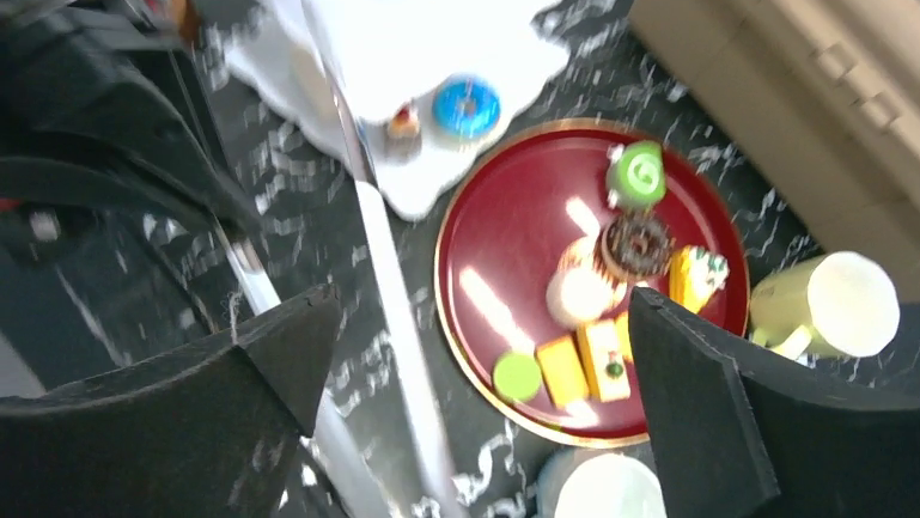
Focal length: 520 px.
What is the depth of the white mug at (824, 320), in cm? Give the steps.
Real span ≈ 8.2 cm
Edge pixels: (822, 256), (826, 356)
Apparent span = sqrt((826 - 822)^2 + (356 - 256)^2) = 100 px
Distance from the camera = focal length * real span / apparent span = 520 * 8.2 / 100 = 42.6 cm
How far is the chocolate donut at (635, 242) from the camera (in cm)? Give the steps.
Real span ≈ 6.9 cm
Edge pixels: (599, 247), (672, 247)
Apparent span = 672 - 599 = 73 px
Distance from the camera = focal length * real span / apparent span = 520 * 6.9 / 73 = 49.2 cm
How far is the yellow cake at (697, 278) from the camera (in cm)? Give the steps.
Real span ≈ 4.8 cm
Edge pixels: (671, 266), (720, 290)
Apparent span = sqrt((720 - 671)^2 + (290 - 266)^2) = 55 px
Distance from the camera = focal length * real span / apparent span = 520 * 4.8 / 55 = 45.4 cm
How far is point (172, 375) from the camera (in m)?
0.08
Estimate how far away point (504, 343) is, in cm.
47.5
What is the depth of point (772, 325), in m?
0.46
